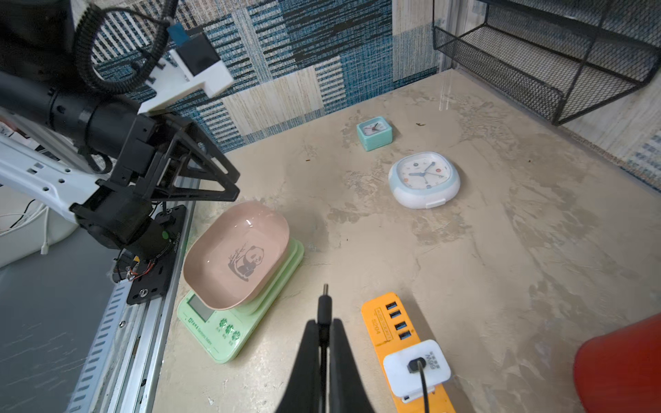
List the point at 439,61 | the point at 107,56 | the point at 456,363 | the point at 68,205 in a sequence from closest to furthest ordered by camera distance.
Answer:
1. the point at 456,363
2. the point at 68,205
3. the point at 107,56
4. the point at 439,61

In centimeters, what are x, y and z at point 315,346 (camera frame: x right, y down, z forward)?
(-0.4, 4.5, 7.9)

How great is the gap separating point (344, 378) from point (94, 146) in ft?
0.913

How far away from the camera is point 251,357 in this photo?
0.308m

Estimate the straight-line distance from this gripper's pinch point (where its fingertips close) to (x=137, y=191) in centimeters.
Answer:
21.1

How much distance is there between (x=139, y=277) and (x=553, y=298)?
628mm

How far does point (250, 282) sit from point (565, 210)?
1.492 ft

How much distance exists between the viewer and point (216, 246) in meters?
0.375

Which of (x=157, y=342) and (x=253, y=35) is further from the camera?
(x=253, y=35)

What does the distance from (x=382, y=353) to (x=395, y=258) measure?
0.126 metres

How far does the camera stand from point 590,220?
0.309 metres

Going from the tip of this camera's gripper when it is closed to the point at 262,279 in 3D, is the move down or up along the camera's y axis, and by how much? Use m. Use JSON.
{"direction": "down", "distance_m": 0.037}

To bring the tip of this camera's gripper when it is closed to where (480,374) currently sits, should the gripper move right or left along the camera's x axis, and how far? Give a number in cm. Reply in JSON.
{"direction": "right", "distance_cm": 16.2}

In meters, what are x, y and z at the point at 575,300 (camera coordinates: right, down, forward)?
(0.283, 0.101, 0.263)

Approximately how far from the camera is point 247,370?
11.84 inches

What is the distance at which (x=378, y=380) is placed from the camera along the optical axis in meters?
0.263

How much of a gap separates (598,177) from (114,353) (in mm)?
774

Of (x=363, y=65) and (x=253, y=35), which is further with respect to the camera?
(x=363, y=65)

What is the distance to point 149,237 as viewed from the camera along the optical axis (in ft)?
1.369

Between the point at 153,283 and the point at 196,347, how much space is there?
0.156m

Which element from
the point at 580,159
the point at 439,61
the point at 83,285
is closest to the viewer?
the point at 580,159

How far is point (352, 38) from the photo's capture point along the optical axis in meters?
0.574

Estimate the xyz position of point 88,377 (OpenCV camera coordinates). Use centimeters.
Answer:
(-35.4, 23.9, 34.4)

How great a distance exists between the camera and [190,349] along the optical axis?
0.336 metres

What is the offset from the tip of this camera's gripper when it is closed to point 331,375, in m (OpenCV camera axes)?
(0.001, -0.003, -0.026)

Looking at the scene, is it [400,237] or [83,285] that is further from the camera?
[83,285]

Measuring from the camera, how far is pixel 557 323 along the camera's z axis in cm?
25.5
